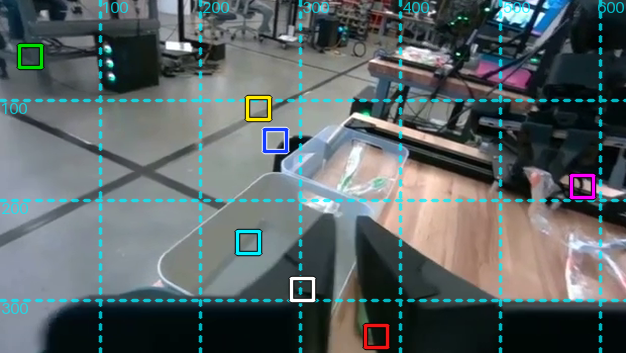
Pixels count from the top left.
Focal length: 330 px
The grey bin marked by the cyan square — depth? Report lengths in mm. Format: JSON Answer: {"result_mm": 387}
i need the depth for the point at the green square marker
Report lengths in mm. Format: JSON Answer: {"result_mm": 2719}
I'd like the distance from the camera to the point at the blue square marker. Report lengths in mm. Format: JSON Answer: {"result_mm": 2736}
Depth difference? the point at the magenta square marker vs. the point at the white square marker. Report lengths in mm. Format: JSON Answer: {"result_mm": 553}
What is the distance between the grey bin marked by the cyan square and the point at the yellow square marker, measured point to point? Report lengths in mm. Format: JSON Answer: {"result_mm": 3032}
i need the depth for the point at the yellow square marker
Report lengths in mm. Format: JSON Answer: {"result_mm": 3287}
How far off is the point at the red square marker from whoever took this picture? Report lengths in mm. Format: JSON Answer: {"result_mm": 83}
